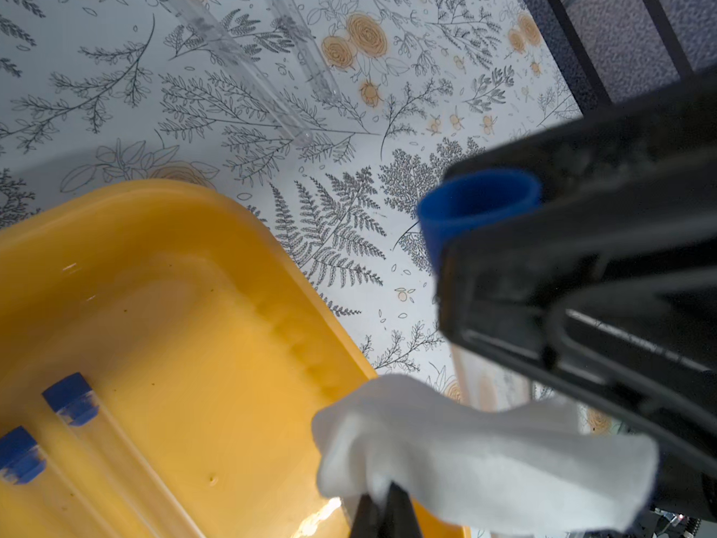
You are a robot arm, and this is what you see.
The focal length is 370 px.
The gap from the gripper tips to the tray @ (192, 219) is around 14 cm.
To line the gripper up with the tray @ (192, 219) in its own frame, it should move 9 cm to the left and 4 cm up.
